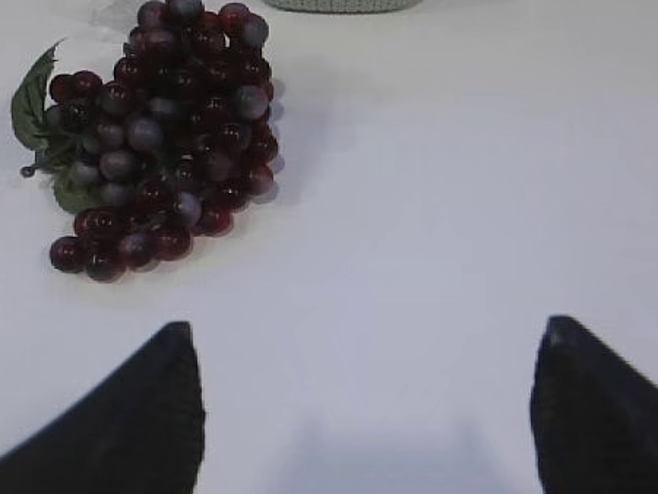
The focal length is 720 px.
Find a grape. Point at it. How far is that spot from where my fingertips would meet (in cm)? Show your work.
Where the fingertips would meet: at (364, 339), depth ≈ 12.1 cm
Grape: at (67, 252), depth ≈ 36.8 cm
Ahead = object depth - fingertip depth = 36.8 - 12.1 = 24.7 cm
Right of the fingertips ≈ -15.4 cm
Down from the fingertips ≈ 0.7 cm
Distance = √(ahead² + right² + down²) = √(24.7² + (-15.4)² + 0.7²) = 29.1 cm
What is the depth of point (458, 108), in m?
0.457
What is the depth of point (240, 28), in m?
0.381
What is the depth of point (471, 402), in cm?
34.3
